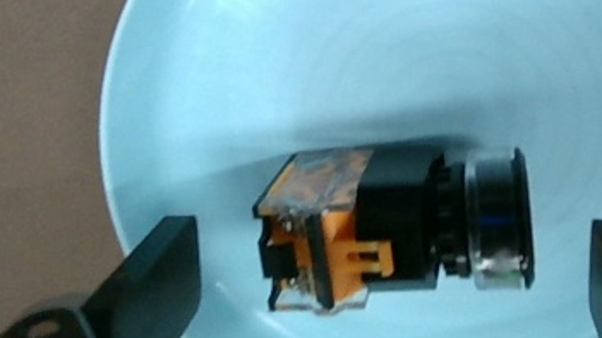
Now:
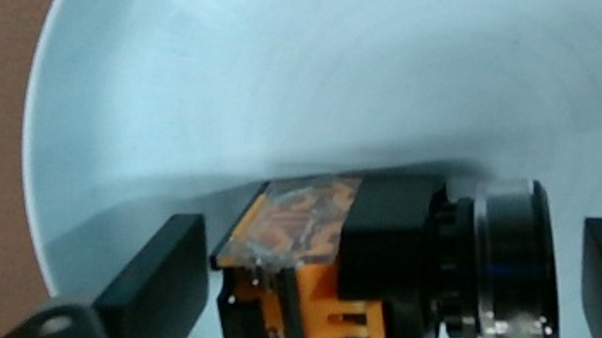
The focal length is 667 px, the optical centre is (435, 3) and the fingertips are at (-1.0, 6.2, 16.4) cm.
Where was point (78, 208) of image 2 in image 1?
[140, 174]
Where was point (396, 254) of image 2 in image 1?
[402, 205]
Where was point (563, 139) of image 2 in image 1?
[542, 116]
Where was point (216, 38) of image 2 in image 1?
[253, 33]
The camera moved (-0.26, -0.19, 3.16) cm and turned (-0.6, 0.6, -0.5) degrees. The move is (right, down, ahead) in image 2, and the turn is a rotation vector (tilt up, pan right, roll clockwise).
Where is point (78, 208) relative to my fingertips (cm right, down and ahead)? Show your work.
In image 1: (140, 174)
Lens distortion: small
Corrected for the turn = (140, 174) rotated by (0.6, -0.6, 0.5) degrees = (131, 165)
Disparity in x = 131 − 78 = 53 px
Pixels from centre = 131 − 435 = -304 px
Depth = (focal length × move right − pixels from centre × move ahead) / disparity = (667 × (-0.26) − (-304) × 3.16) / 53 = (-173.42 − (-960.64)) / 53 = 787.22 / 53 = 14.9 cm
Right of the camera = (x − centre x) × depth / focal length = (78 − 435) × 14.9 / 667 = -8.0 cm
Down from the camera = (y − centre y) × depth / focal length = (208 − 3) × 14.9 / 667 = 4.6 cm
From the fingertips = (right, down, depth) − fingertips = (-8.0, 4.6, 14.9) − (-1.0, 6.2, 16.4) = (-7.0, -1.6, -1.5) cm
If I closed now, would that point be between the fingertips? no
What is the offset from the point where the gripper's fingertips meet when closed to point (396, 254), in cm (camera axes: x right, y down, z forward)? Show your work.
In image 1: (402, 205)
Lens distortion: small
Corrected for the turn = (402, 205) rotated by (0.6, -0.6, 0.5) degrees = (393, 197)
Disparity in y = 197 − 254 = -57 px
Pixels from centre = 197 − 3 = 194 px
Depth = (focal length × move down − pixels from centre × move ahead) / disparity = (667 × (-0.19) − 194 × 3.16) / (-57) = (-126.73 − 613.04) / (-57) = -739.77 / (-57) = 13.0 cm
Right of the camera = (x − centre x) × depth / focal length = (396 − 435) × 13.0 / 667 = -0.8 cm
Down from the camera = (y − centre y) × depth / focal length = (254 − 3) × 13.0 / 667 = 4.9 cm
From the fingertips = (right, down, depth) − fingertips = (-0.8, 4.9, 13.0) − (-1.0, 6.2, 16.4) = (0.2, -1.3, -3.4) cm
If I closed now, would that point be between the fingertips? maybe
